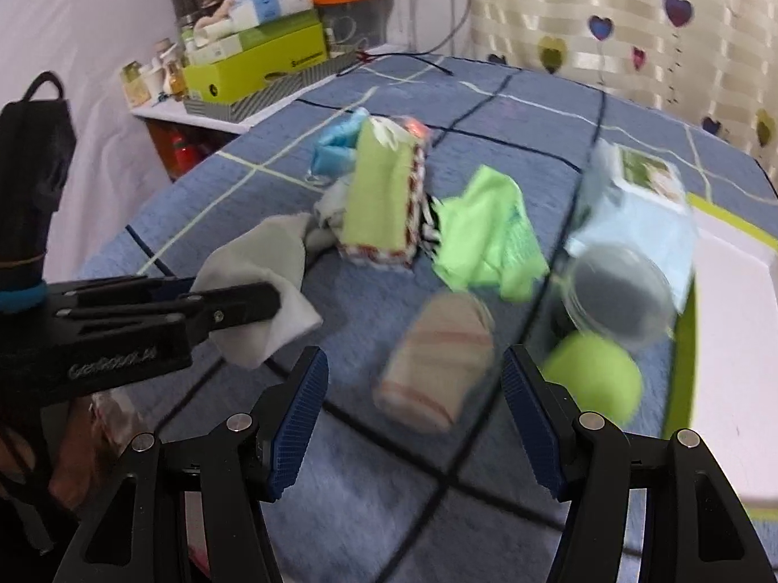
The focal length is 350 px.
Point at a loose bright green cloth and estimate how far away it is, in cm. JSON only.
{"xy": [486, 232], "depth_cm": 23.5}
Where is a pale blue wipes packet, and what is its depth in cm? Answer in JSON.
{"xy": [635, 210], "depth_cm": 20.0}
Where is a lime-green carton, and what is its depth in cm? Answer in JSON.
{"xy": [259, 57], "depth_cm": 51.0}
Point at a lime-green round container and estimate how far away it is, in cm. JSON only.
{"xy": [595, 375], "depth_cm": 13.7}
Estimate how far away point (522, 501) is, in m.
0.149
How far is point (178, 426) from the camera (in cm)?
17.3
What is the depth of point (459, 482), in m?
0.160
